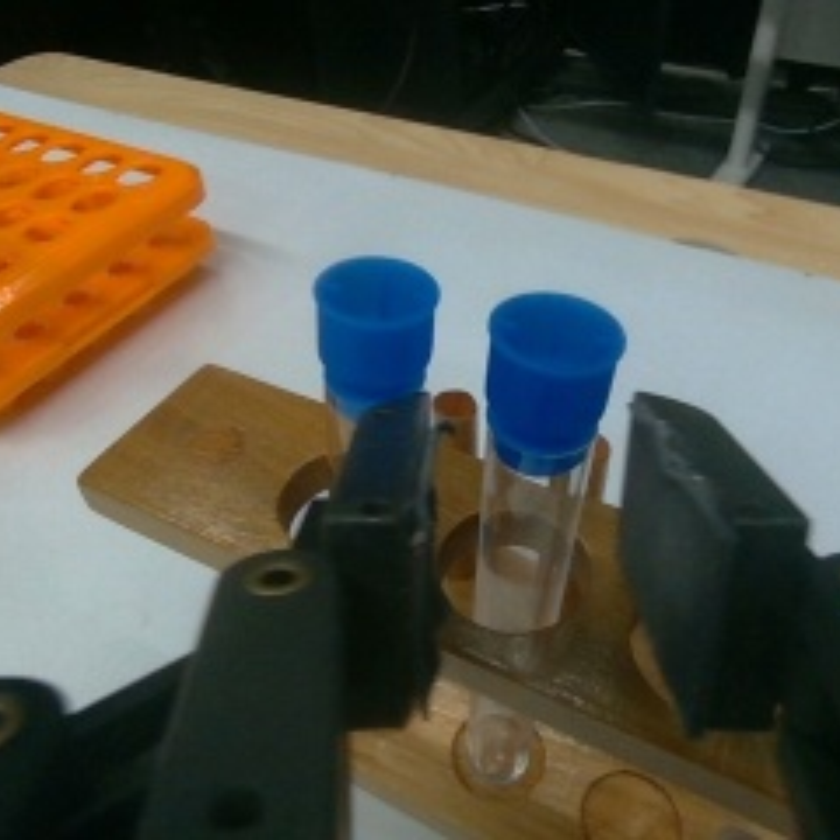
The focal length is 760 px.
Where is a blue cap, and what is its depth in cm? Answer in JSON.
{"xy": [554, 337], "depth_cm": 8.8}
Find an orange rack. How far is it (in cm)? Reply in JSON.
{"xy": [43, 211], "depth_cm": 27.5}
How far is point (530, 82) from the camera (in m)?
1.898
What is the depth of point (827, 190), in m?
1.573
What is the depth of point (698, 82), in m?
1.969
